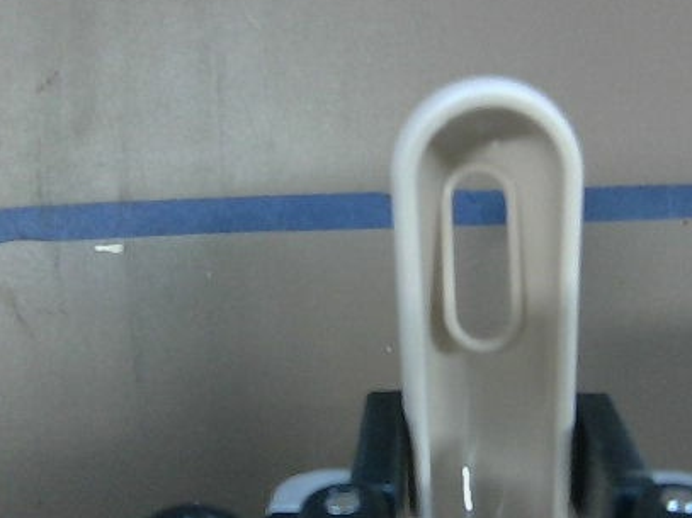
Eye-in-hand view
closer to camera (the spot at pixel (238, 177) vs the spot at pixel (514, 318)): spot at pixel (514, 318)
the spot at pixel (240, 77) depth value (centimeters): 22.6
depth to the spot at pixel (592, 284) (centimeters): 21.7
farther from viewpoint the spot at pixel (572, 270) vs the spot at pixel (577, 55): spot at pixel (577, 55)
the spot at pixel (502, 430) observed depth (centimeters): 15.1
